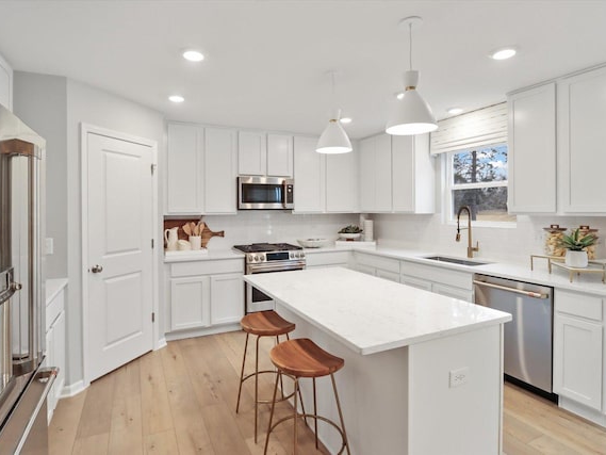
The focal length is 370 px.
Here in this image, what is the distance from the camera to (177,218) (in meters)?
4.52

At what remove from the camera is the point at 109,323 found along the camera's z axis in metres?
3.23

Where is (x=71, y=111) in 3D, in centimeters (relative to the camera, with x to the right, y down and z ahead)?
(-177, -89, 288)

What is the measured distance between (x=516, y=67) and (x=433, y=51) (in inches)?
27.9

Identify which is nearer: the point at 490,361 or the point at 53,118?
the point at 490,361

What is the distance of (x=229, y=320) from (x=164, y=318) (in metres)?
0.70

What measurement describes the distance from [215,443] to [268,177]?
10.2ft

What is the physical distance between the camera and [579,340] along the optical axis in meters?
2.43

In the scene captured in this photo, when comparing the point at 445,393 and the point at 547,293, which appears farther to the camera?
the point at 547,293

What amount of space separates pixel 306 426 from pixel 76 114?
2.85 metres

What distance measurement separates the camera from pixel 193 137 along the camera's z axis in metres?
4.31

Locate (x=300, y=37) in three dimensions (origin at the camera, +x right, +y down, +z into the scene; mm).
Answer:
(-11, -1120, 2188)

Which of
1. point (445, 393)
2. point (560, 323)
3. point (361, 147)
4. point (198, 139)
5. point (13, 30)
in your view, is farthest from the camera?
point (361, 147)

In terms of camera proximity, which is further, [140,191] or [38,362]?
[140,191]

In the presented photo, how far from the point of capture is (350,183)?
5.24m

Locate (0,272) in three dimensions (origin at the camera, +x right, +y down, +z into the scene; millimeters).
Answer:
(-817, 121, 1023)

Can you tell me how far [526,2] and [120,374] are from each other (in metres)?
3.85

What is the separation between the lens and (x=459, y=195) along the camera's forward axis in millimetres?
4191

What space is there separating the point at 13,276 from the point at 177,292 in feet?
9.84

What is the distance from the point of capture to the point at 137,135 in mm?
3516

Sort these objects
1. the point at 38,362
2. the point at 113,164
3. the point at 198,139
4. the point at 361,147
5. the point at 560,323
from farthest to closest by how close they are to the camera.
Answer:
the point at 361,147 → the point at 198,139 → the point at 113,164 → the point at 560,323 → the point at 38,362

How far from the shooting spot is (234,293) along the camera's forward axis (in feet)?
14.0

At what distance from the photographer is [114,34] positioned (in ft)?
7.13
